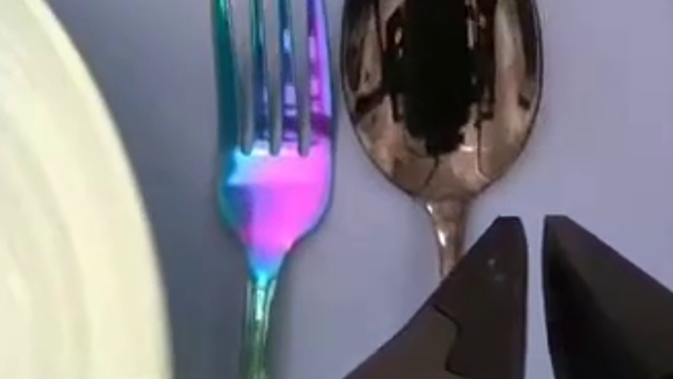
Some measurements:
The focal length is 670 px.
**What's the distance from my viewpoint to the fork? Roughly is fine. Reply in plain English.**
16 centimetres or so.

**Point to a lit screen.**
I can't answer that: there isn't a lit screen in the photo.

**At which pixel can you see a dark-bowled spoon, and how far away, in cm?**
<439, 40>, 14 centimetres

